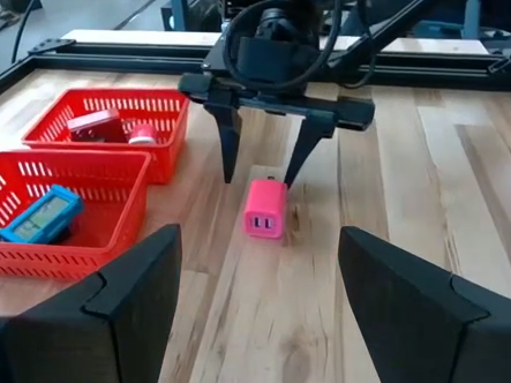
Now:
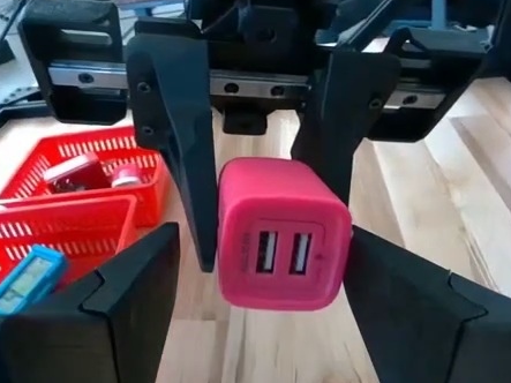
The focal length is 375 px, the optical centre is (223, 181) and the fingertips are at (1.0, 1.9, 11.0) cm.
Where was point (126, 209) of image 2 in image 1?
[140, 165]
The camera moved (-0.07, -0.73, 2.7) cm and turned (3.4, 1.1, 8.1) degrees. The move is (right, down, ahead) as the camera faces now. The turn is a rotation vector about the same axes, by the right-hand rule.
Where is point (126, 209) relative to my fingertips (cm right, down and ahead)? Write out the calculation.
Match in image 1: (140, 165)
Lens distortion: small
Corrected for the turn = (140, 165) rotated by (-3.4, -1.1, -8.1) degrees = (133, 200)
Disparity in y = 200 - 209 = -9 px, too small to triangulate
Depth by eye ~ 30.7 cm
Right of the camera = (x - centre x) * depth / focal length = (126 - 223) * 30.7 / 375 = -7.9 cm
Down from the camera = (y - centre y) * depth / focal length = (209 - 181) * 30.7 / 375 = 2.3 cm
Offset = (right, down, depth) - fingertips = (-7.9, 2.3, 30.7) - (1.0, 1.9, 11.0) = (-8.9, 0.4, 19.7) cm
If I closed now, would that point be between the fingertips? no
